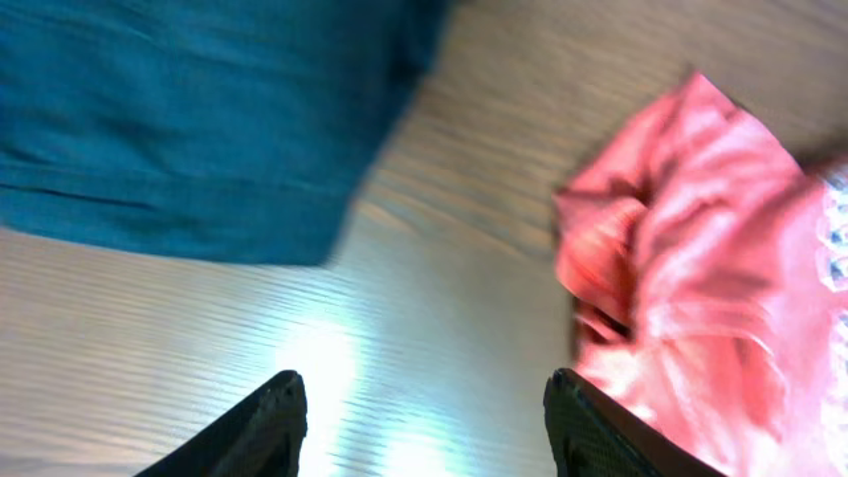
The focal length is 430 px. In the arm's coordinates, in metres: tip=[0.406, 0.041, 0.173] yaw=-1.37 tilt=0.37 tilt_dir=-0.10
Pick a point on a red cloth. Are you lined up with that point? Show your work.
Red cloth: at (702, 272)
Where the gripper would land: (392, 261)
Offset right in the image: about 0.180 m
Offset up in the image: about 0.000 m
Image right, in the arm's axes = (cos(yaw), sin(yaw)) = (cos(-1.37), sin(-1.37)) = (0.199, -0.980)
Image up, in the arm's axes = (-sin(yaw), cos(yaw)) = (0.980, 0.199)
Move = offset right * image right + offset up * image up = 0.180 * (0.199, -0.980) + 0.000 * (0.980, 0.199) = (0.036, -0.176) m
Goal = tip + move = (0.406, 0.041) + (0.036, -0.176) = (0.442, -0.135) m
Length of the move = sqrt(0.036^2 + (-0.176)^2) = 0.180 m
Lined up (within 0.02 m)? 0.180 >= 0.02, so no
